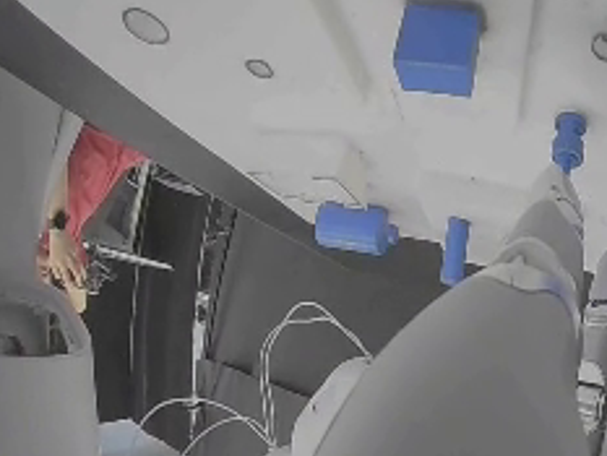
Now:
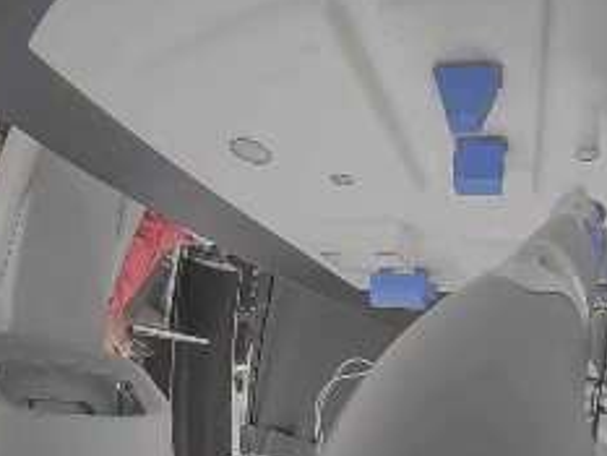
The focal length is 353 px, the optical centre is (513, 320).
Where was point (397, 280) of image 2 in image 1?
[347, 216]
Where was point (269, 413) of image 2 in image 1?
[226, 348]
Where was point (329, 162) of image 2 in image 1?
[242, 43]
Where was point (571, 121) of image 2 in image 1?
[585, 2]
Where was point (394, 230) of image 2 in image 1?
[336, 150]
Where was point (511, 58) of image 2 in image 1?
out of view
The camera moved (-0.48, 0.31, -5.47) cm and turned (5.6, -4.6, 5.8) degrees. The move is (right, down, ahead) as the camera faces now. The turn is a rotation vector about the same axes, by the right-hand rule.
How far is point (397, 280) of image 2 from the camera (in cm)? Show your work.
Match in image 1: (347, 216)
Lens distortion: too large to triangulate
Estimated depth ~ 33.8 cm
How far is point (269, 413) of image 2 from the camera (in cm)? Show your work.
Match in image 1: (226, 348)
Lens distortion: too large to triangulate
Estimated depth ~ 125.3 cm
